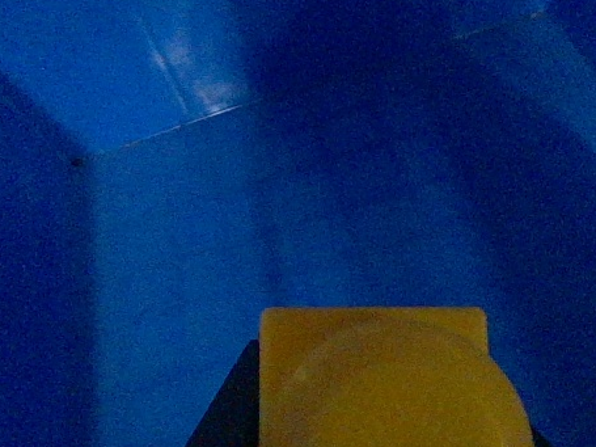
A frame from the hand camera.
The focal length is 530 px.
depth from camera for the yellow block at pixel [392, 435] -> about 62 millimetres
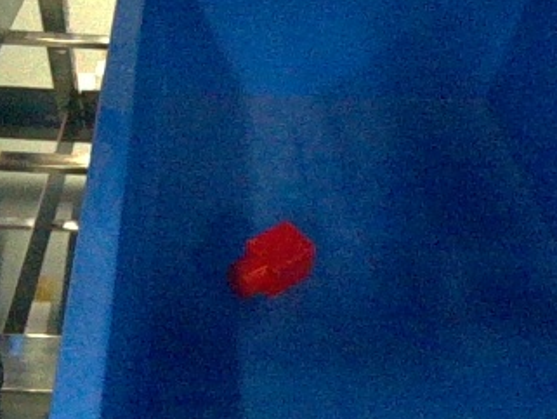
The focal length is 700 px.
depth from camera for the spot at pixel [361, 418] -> about 429 millimetres
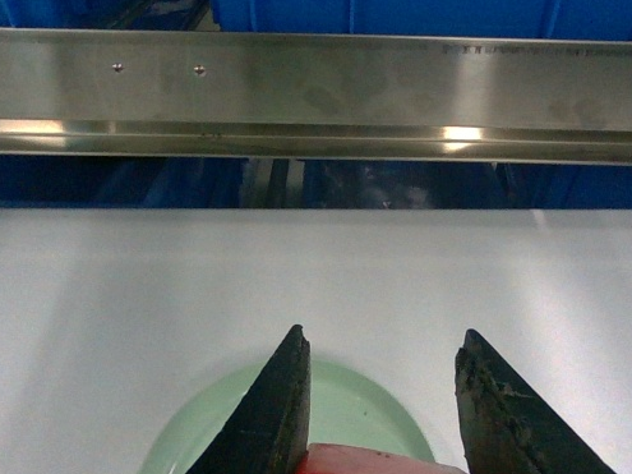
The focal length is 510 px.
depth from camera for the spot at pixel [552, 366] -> about 375 millimetres
